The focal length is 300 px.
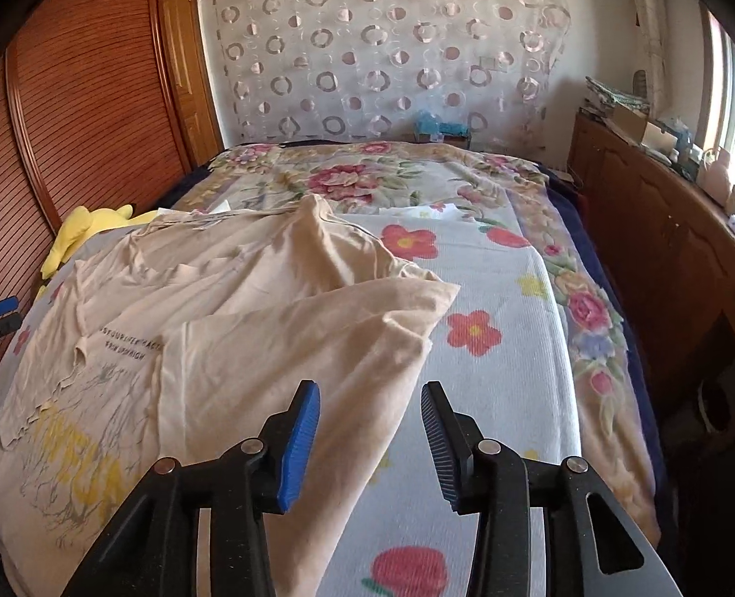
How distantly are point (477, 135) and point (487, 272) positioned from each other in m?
1.76

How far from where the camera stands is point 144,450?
4.88 inches

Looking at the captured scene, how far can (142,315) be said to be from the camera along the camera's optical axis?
0.20 m

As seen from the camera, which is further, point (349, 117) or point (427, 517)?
point (349, 117)

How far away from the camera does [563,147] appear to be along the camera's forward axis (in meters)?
1.44

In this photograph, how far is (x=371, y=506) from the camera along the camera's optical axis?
105 millimetres

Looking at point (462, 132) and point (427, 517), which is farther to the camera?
point (462, 132)

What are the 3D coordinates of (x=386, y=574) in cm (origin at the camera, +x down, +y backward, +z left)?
(11.1, -8.5, -0.7)

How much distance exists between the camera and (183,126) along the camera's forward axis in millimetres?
995

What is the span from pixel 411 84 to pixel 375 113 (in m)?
0.30

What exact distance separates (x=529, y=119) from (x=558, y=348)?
73.30 inches

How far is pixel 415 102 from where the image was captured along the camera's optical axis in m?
1.53

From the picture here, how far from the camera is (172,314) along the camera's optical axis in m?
0.20

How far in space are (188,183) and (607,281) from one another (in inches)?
55.42

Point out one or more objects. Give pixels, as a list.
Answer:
- wooden slatted wall panel (78,102)

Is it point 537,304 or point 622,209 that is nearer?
point 537,304

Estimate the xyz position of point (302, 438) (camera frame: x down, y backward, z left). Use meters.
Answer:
(0.043, -0.086, 0.020)

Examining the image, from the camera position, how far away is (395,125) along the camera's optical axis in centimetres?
165.1
